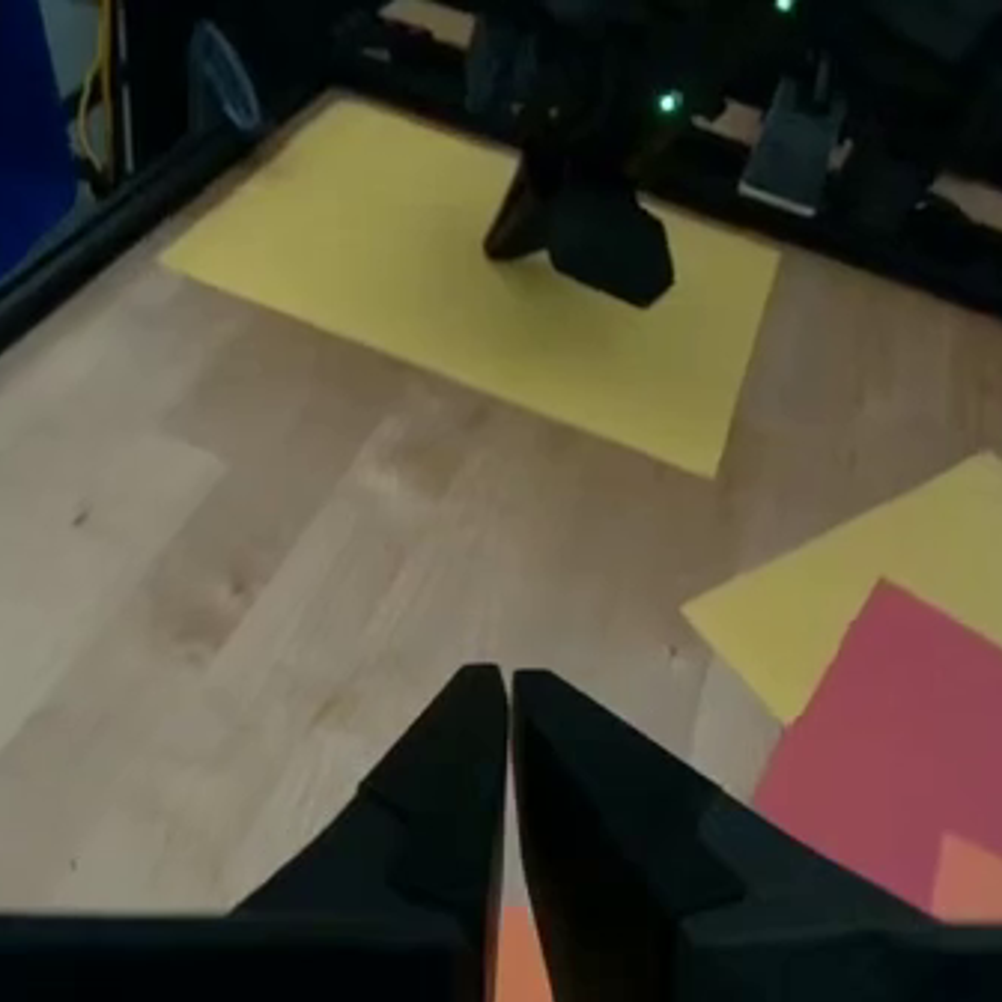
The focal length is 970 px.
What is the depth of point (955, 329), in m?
0.582
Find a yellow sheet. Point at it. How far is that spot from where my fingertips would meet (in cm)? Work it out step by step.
Where the fingertips would meet: at (506, 714), depth ≈ 11.0 cm
Yellow sheet: at (338, 240), depth ≈ 54.5 cm
Forward = object depth - fingertip depth = 54.5 - 11.0 = 43.5 cm
Right of the fingertips ≈ -5.4 cm
Down from the fingertips ≈ -19.2 cm
Total distance = √(forward² + right² + down²) = √(43.5² + (-5.4)² + (-19.2)²) = 47.9 cm
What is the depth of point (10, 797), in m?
0.314
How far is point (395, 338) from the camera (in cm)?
49.5
